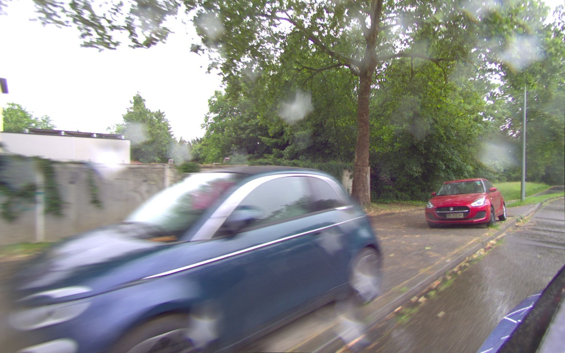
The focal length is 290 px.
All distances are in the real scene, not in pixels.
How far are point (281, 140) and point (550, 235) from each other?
70.0ft

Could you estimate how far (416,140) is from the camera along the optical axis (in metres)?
18.4

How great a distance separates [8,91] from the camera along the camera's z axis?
2413 cm

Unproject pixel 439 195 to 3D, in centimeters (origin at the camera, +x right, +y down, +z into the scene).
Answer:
(472, 64, 858)

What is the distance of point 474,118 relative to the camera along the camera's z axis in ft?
74.1

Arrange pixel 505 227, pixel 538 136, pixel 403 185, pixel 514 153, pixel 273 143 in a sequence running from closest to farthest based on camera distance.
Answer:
1. pixel 505 227
2. pixel 403 185
3. pixel 273 143
4. pixel 538 136
5. pixel 514 153

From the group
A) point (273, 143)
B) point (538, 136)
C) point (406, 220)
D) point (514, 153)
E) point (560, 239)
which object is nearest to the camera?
point (560, 239)

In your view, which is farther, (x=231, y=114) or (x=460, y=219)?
(x=231, y=114)

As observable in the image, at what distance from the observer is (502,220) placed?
9.62m

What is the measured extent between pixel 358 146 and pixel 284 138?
14.4 meters

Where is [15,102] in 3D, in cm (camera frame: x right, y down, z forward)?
(-3386, -875, 3753)

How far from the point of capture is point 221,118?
3548cm

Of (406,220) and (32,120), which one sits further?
(32,120)

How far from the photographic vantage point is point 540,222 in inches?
371

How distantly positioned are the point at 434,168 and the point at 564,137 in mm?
24002

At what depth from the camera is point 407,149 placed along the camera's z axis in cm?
1960

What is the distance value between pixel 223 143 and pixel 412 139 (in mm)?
20658

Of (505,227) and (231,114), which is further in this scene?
(231,114)

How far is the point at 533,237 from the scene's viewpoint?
23.5 feet

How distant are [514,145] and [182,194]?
141ft

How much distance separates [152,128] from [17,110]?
647 inches

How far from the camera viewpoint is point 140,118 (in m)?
40.7

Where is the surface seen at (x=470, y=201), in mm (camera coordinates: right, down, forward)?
(5349, 767, 8169)
